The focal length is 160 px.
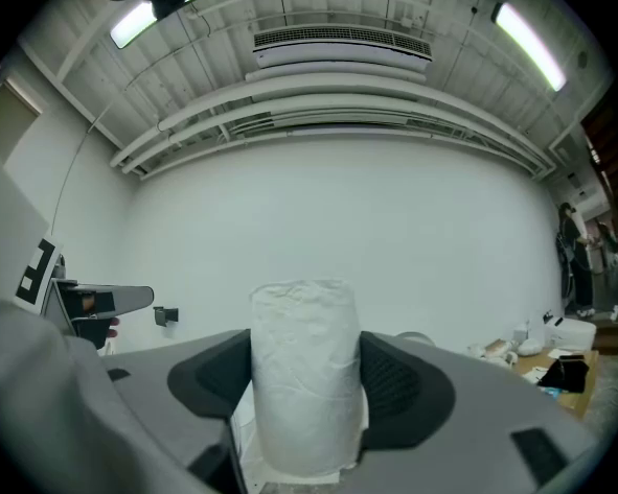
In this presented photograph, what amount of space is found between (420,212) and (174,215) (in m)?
2.094

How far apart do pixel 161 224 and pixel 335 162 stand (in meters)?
1.687

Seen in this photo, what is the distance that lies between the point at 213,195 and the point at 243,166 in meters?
0.362

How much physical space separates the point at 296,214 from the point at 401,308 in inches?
36.57

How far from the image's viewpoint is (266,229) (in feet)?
3.525

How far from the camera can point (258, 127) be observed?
1.227 metres

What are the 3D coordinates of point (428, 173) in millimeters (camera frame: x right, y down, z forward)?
(1042, -648, 1138)

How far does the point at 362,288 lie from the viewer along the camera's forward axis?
923mm

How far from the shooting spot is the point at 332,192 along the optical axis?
3.689 ft

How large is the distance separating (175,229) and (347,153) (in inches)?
64.39

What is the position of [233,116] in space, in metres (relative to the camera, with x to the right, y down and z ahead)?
(-0.595, -1.064, 0.998)

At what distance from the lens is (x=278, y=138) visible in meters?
1.308

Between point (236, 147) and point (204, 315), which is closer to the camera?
point (204, 315)

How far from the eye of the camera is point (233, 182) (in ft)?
3.989

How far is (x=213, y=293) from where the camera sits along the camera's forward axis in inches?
38.02

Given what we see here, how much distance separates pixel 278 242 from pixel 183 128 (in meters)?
1.393

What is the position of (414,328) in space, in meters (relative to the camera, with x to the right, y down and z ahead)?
(0.679, 0.513, 0.832)

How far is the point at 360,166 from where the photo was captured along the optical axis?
3.860 feet

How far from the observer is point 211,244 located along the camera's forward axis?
107.1cm
